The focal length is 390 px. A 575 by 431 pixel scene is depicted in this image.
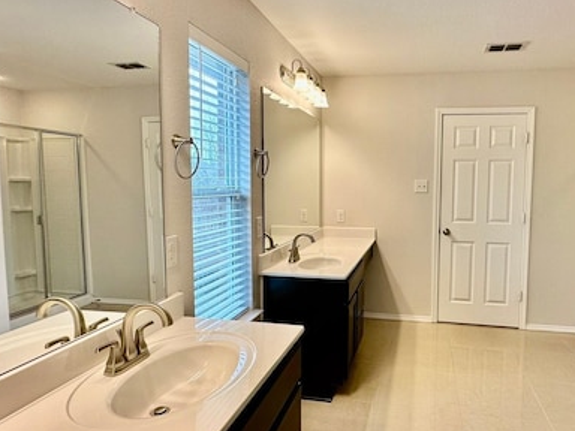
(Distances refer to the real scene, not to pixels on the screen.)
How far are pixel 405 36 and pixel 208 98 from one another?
1.53 m

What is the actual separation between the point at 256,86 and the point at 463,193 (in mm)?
2173

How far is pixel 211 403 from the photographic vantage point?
3.45 feet

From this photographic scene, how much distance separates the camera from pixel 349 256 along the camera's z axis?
118 inches

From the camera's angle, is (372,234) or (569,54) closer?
(569,54)

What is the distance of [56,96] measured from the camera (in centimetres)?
124

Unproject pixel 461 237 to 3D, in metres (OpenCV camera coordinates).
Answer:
(1.67, 0.21, 3.51)

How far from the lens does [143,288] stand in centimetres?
157

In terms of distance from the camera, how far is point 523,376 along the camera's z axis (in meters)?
2.58

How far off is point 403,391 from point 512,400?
690 mm

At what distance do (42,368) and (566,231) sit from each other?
3.73m

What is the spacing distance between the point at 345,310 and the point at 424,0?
186cm

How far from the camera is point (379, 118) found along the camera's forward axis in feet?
12.1

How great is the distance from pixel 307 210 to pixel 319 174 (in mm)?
519

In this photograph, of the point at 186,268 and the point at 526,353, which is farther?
the point at 526,353

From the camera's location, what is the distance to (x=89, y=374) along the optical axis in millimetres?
1295

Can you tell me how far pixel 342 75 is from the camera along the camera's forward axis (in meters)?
3.75

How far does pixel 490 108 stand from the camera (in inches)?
131

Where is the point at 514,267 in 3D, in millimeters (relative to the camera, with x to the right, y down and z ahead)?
(2121, 482, 3362)

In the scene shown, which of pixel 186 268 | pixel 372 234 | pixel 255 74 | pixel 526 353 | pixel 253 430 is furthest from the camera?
pixel 372 234

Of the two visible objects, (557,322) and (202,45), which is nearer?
(202,45)

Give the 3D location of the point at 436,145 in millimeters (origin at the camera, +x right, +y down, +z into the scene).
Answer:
(1416, -657, 3503)

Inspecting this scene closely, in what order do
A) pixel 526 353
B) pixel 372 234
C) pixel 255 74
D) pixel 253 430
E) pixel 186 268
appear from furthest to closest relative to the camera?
pixel 372 234, pixel 526 353, pixel 255 74, pixel 186 268, pixel 253 430
